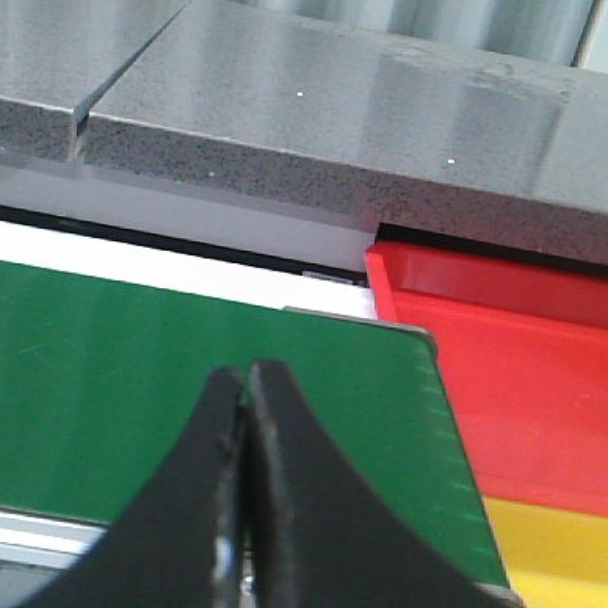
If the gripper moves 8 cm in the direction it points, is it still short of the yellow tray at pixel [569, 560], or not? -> Yep
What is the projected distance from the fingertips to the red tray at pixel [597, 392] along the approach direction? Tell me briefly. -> Still 32.5 cm.
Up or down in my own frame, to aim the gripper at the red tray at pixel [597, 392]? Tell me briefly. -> It's down in the gripper's frame.
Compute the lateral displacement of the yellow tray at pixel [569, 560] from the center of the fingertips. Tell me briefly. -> Roughly 14.0 cm right for the yellow tray at pixel [569, 560].
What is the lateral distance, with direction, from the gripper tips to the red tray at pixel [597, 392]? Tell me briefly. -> Close to 21.9 cm right.
